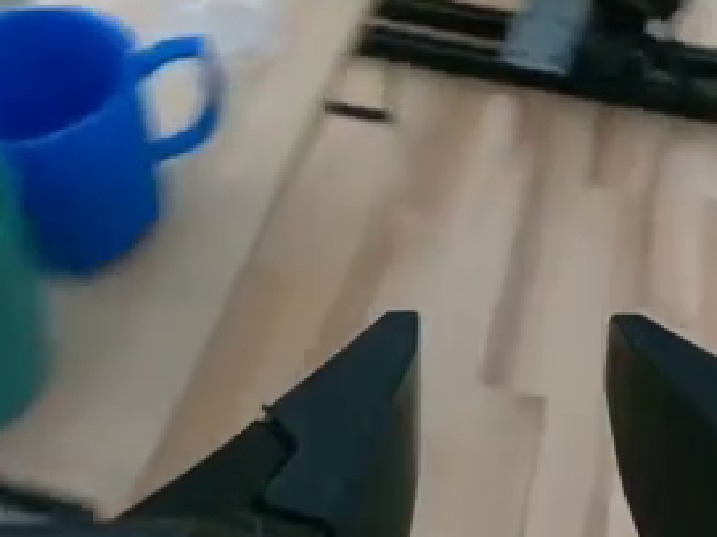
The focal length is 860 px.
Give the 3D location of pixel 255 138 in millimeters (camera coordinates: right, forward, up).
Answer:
(-52, 445, 67)

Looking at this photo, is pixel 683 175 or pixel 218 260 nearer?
pixel 218 260

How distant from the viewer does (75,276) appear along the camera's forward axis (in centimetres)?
39.3

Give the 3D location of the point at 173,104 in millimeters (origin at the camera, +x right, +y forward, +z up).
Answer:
(-98, 461, 88)

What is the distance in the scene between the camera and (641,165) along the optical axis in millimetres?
634

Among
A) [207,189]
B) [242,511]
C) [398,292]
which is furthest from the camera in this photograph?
[398,292]

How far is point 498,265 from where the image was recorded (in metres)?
0.580

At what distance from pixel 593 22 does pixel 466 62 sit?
109 mm

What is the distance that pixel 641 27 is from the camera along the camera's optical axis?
2.055ft

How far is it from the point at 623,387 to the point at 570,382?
0.444 meters

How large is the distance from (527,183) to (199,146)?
0.275 m

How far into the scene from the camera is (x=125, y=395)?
35.9cm

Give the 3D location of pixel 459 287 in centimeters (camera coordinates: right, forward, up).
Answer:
(6.8, 57.1, -1.2)

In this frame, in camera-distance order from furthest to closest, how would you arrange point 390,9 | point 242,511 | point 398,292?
point 390,9, point 398,292, point 242,511

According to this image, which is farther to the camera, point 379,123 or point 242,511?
point 379,123

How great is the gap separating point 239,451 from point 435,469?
43.9 cm

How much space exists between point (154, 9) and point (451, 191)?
23.9 cm

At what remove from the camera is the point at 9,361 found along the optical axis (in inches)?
12.77

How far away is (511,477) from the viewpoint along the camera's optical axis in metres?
0.491

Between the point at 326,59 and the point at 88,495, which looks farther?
the point at 326,59

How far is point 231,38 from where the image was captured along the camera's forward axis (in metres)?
0.495

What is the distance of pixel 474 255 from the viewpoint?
0.585 m

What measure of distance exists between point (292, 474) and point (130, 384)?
1.014 feet
